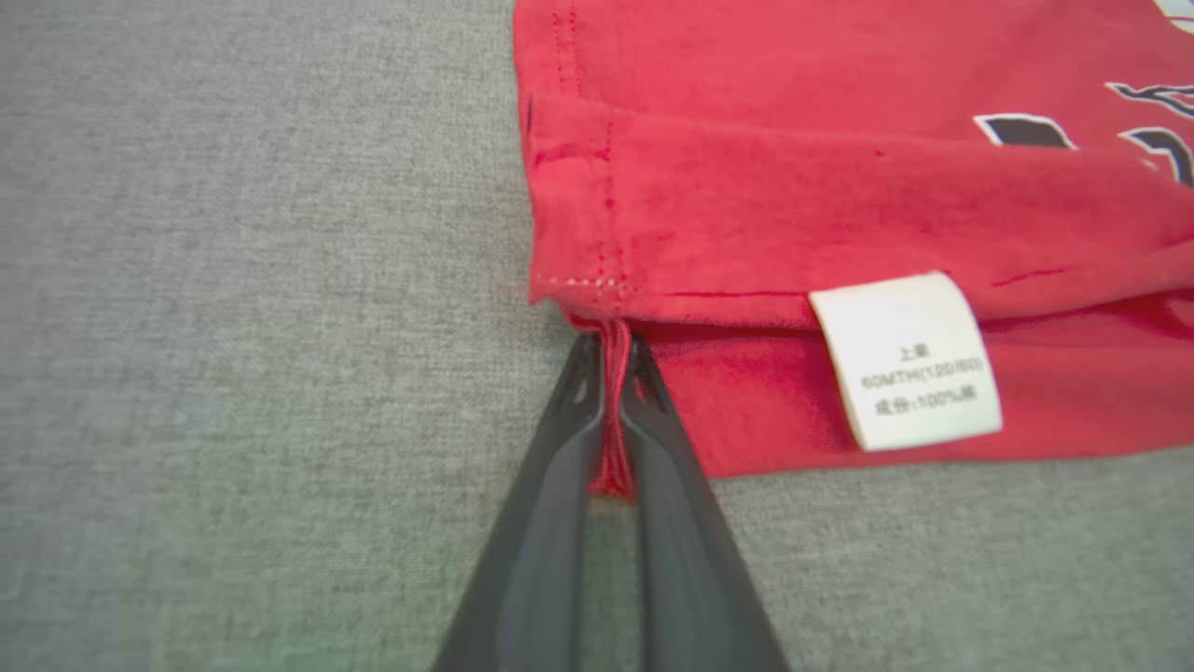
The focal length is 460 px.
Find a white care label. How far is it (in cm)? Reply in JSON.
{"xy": [897, 323], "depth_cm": 8.6}
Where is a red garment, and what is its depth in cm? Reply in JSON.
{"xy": [769, 164], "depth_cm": 10.3}
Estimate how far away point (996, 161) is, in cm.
10.6
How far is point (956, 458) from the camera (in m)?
0.091
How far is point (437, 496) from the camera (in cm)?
8.0
